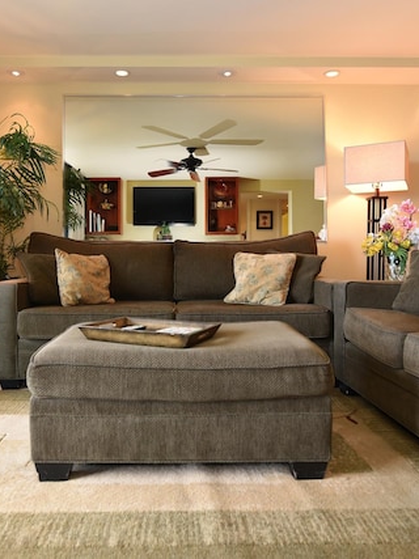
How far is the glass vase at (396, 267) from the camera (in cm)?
307.4
